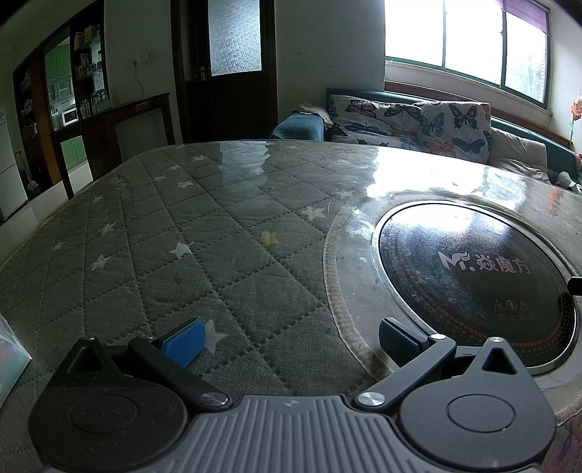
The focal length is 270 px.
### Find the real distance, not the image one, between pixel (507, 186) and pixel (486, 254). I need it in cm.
27.2 cm

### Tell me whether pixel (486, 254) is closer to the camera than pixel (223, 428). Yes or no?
no

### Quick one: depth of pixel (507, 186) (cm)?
36.1 cm

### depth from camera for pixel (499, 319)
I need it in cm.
15.8 cm

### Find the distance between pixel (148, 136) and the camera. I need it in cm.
207.4 cm

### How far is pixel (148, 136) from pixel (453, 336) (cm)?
266.5 cm

